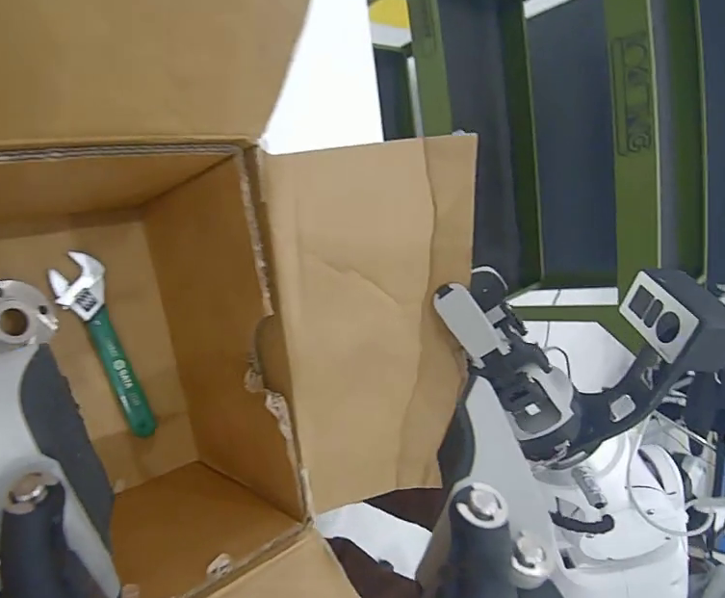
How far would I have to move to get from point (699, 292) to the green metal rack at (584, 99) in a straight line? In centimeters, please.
112 cm.
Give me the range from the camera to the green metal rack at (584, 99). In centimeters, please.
127 cm.
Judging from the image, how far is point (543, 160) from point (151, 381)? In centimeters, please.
121 cm.
